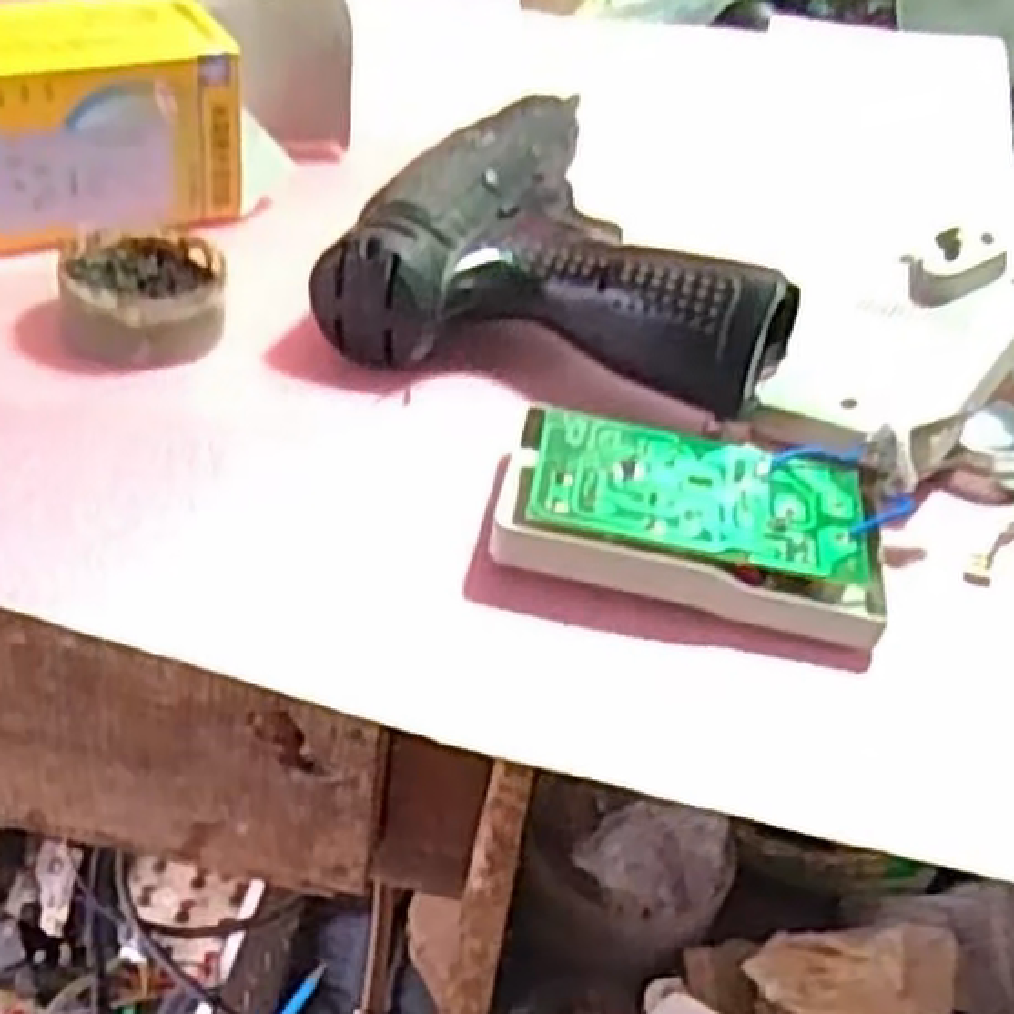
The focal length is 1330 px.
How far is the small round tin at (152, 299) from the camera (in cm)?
44.6
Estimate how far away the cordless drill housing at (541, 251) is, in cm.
48.6
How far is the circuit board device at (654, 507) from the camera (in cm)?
39.6
